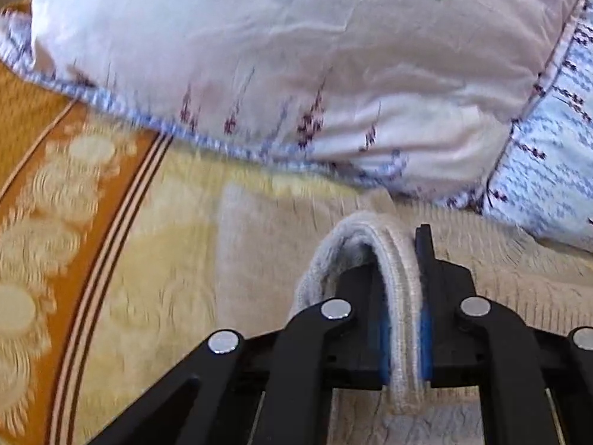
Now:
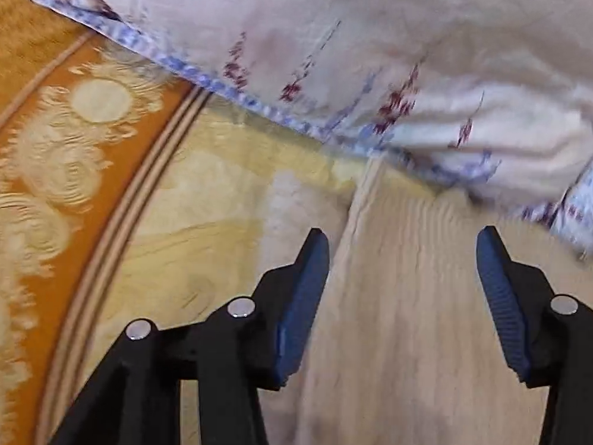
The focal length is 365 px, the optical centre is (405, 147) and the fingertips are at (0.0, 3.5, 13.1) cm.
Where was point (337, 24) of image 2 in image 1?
[252, 70]
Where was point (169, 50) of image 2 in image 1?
[137, 106]
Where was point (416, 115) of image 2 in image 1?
[327, 130]
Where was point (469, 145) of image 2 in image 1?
[377, 148]
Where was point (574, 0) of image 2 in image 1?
[436, 14]
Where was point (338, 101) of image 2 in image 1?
[265, 128]
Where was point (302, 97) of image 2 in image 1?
[239, 129]
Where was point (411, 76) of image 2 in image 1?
[316, 100]
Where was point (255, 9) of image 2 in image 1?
[195, 67]
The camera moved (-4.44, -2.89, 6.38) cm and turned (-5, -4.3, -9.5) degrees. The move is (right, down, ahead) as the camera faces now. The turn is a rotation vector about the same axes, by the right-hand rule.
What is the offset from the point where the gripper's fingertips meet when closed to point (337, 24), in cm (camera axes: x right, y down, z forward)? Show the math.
In image 1: (252, 70)
Lens distortion: too large to triangulate
Estimated depth: about 18.5 cm
Right of the camera: about -3.6 cm
Down from the camera: about -6.6 cm
Offset = (right, down, depth) - fingertips = (-3.6, -6.6, 18.5) - (0.0, 3.5, 13.1) = (-3.6, -10.1, 5.4) cm
Would closing now pinch that exact spot? no
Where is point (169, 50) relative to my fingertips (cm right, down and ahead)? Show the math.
In image 1: (137, 106)
Lens distortion: too large to triangulate
Estimated depth: about 18.9 cm
Right of the camera: about -14.8 cm
Down from the camera: about -6.1 cm
Offset = (right, down, depth) - fingertips = (-14.8, -6.1, 18.9) - (0.0, 3.5, 13.1) = (-14.8, -9.6, 5.8) cm
Would closing now pinch that exact spot? no
